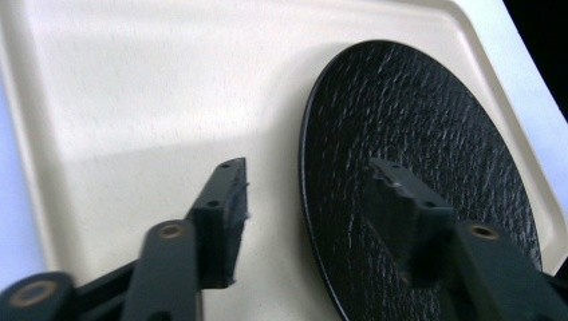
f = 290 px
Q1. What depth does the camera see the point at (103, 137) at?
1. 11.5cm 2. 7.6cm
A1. 1

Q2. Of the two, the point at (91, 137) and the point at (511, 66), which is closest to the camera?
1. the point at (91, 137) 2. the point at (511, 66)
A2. 1

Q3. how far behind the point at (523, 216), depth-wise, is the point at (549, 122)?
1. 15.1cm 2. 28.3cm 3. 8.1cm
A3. 1

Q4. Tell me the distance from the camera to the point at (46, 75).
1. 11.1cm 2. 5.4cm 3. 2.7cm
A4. 1

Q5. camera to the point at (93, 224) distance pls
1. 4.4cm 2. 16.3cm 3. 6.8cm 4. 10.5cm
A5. 4

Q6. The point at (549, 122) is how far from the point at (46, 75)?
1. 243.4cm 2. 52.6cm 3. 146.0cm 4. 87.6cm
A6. 2

